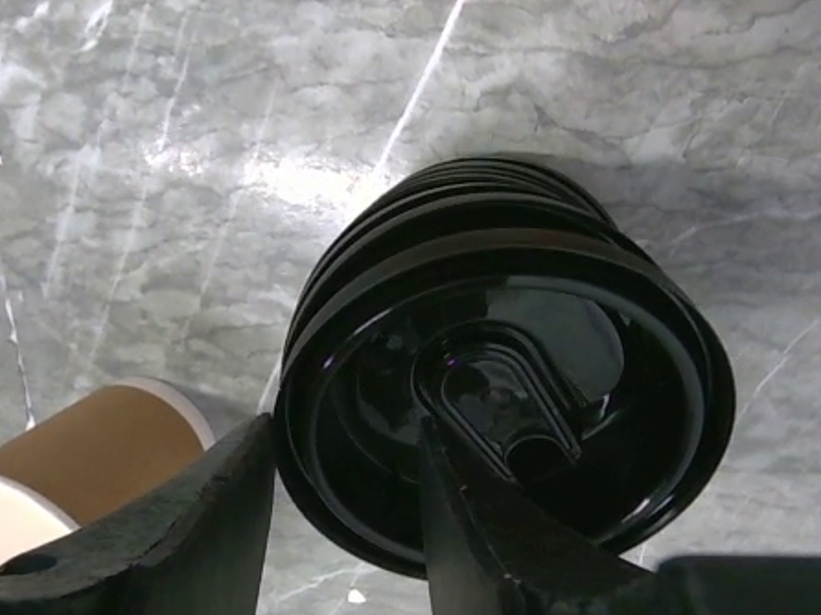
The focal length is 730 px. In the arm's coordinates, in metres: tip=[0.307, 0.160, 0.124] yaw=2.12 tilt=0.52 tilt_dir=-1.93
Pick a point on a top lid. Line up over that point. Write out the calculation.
Top lid: at (503, 387)
Going straight down, the gripper lands at: (355, 418)
Gap right in the image: about 0.029 m
Gap up in the image: about 0.005 m
Image right, in the arm's axes = (cos(yaw), sin(yaw)) = (cos(2.12), sin(2.12)) = (-0.522, 0.853)
Image up, in the arm's axes = (-sin(yaw), cos(yaw)) = (-0.853, -0.522)
Move = gap right * image right + gap up * image up = 0.029 * (-0.522, 0.853) + 0.005 * (-0.853, -0.522) = (-0.019, 0.022) m
New position = tip + move = (0.307, 0.160) + (-0.019, 0.022) = (0.288, 0.182) m
Length of the move = sqrt((-0.019)^2 + 0.022^2) = 0.029 m
Lined up before moving (within 0.02 m)? 0.029 >= 0.02, so no
